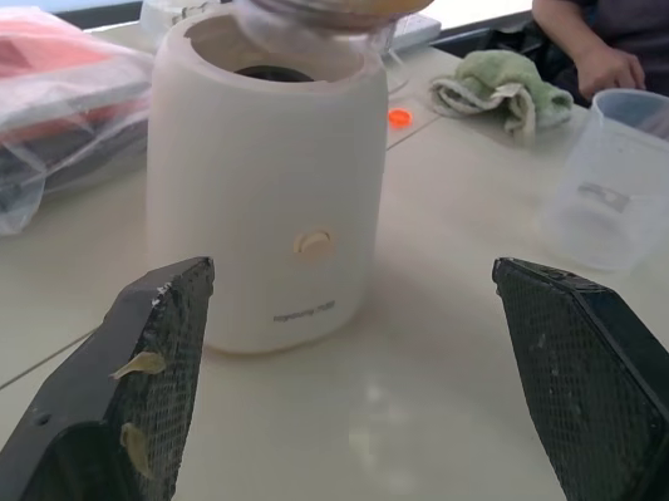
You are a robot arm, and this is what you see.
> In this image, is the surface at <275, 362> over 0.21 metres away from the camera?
Yep.
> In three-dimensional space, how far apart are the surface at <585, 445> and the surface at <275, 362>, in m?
0.223
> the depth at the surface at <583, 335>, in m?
0.074
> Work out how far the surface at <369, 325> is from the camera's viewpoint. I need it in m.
0.312
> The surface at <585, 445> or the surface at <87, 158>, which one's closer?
surface at <585, 445>
